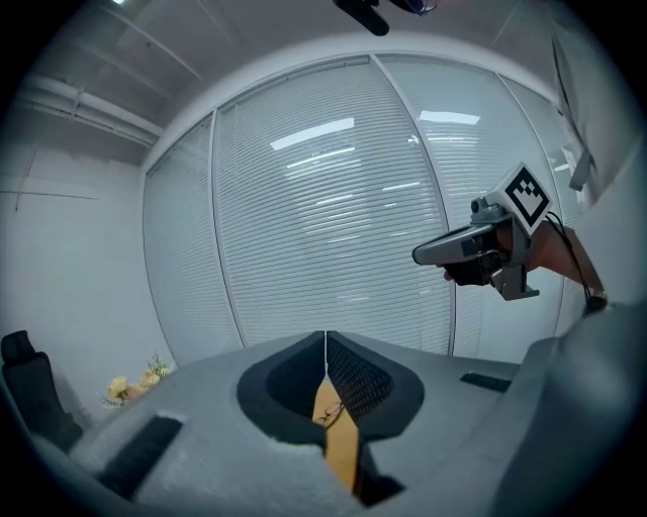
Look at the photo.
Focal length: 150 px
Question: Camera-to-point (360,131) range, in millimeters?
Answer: 573

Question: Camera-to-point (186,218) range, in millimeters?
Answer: 767

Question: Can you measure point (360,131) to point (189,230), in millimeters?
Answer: 1107

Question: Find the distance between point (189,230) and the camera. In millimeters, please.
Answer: 766

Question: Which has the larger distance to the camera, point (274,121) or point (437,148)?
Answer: point (274,121)

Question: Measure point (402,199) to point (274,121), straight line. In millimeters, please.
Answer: 778

